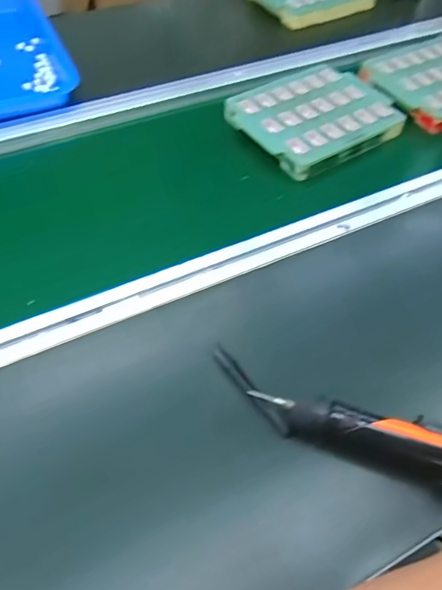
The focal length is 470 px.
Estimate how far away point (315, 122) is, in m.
0.68
